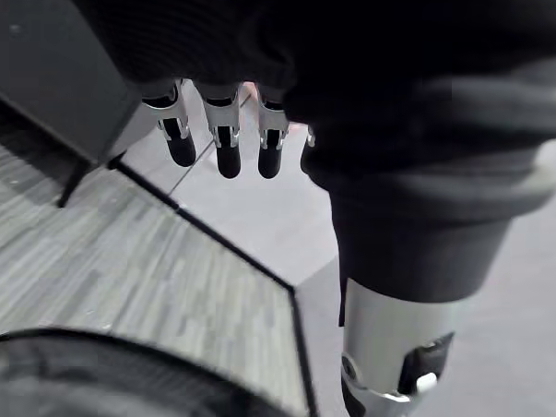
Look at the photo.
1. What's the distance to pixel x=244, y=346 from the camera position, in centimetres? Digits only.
105.3
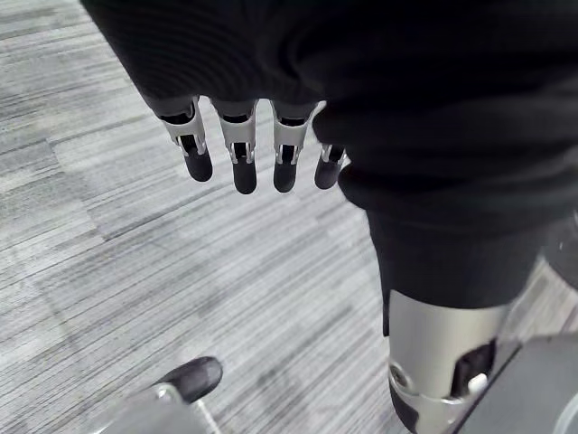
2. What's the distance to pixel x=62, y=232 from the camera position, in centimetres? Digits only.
58.0
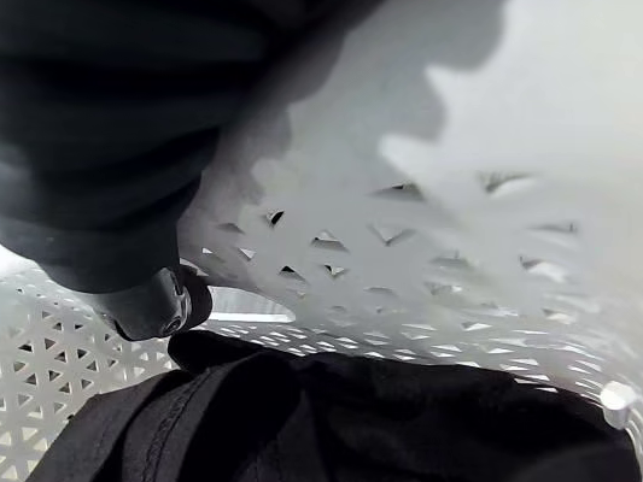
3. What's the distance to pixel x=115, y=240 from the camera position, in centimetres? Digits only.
6.0
